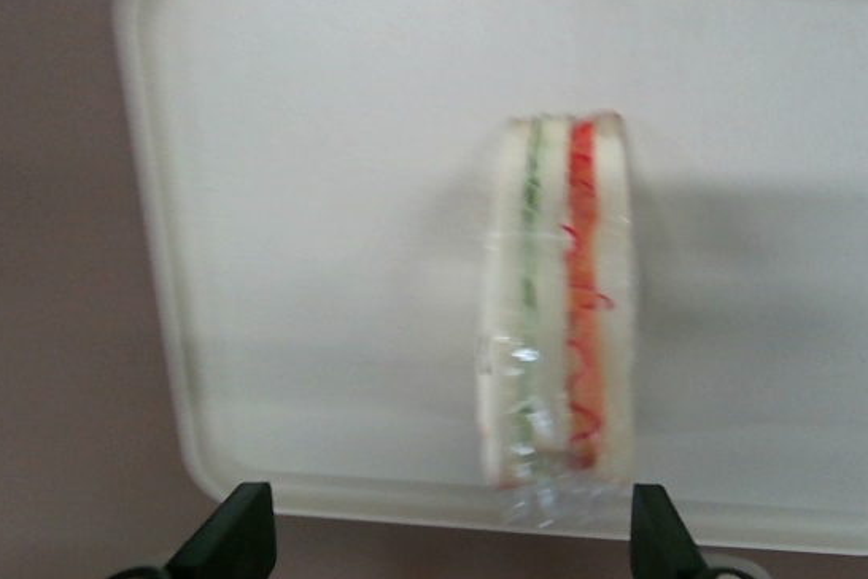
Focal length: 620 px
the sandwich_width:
50 millimetres.
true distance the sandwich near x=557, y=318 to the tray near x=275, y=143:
155 millimetres.
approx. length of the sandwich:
144 millimetres.
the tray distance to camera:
266 millimetres.
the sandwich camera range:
192 millimetres.
